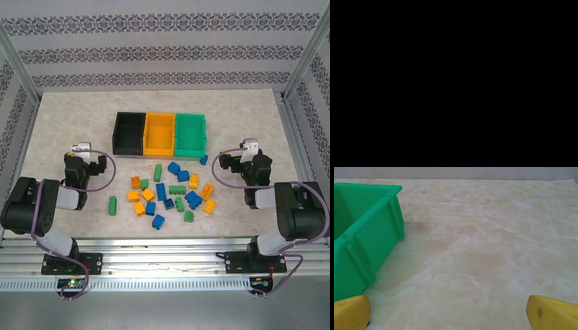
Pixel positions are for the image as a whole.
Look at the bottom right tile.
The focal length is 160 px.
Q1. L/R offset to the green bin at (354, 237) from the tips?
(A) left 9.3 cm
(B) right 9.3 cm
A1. A

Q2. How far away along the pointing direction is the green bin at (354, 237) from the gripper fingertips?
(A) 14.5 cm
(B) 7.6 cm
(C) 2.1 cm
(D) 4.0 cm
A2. B

